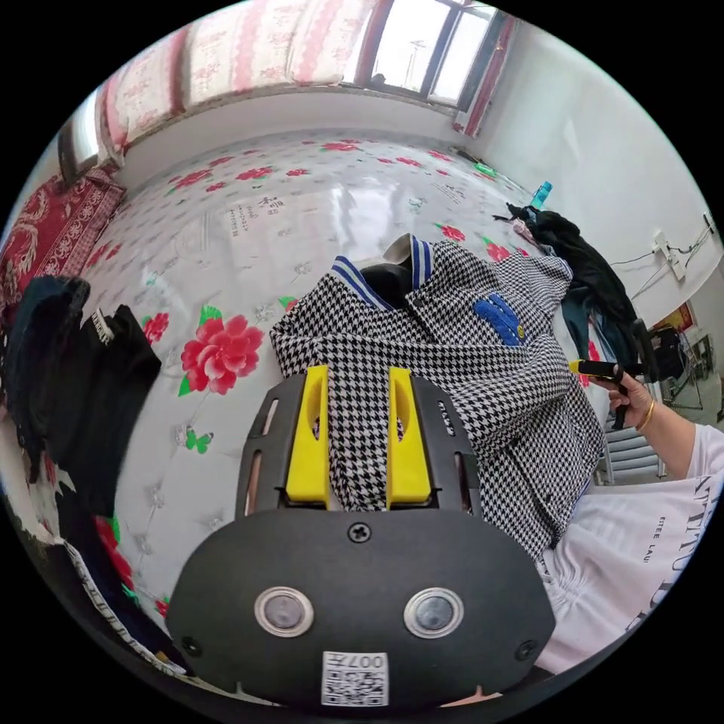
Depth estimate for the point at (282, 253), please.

About 34.8 centimetres

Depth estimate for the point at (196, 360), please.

About 25.4 centimetres

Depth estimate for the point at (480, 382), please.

About 26.3 centimetres

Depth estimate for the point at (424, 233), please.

About 44.0 centimetres

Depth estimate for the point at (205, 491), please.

About 19.6 centimetres

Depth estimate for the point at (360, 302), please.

About 29.1 centimetres

